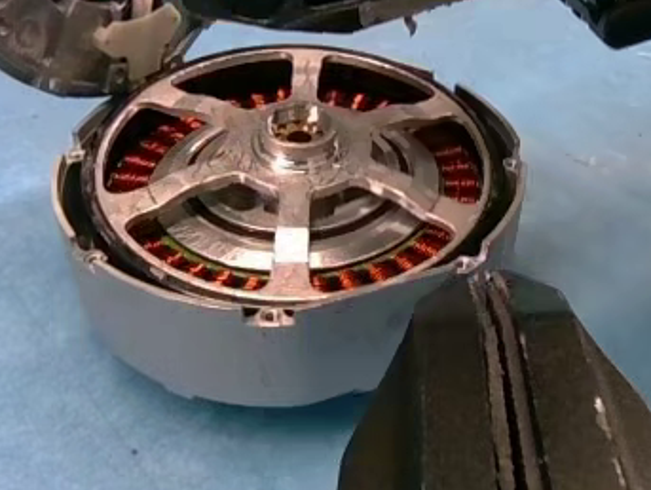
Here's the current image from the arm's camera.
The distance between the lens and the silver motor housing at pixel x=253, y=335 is 13.4 centimetres.
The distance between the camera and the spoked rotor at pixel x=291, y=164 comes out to 15.2 centimetres.
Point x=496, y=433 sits 6.7 centimetres from the camera.
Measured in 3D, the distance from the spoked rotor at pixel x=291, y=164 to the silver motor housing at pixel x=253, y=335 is 3.7 centimetres.
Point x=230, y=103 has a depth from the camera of 17.1 centimetres.
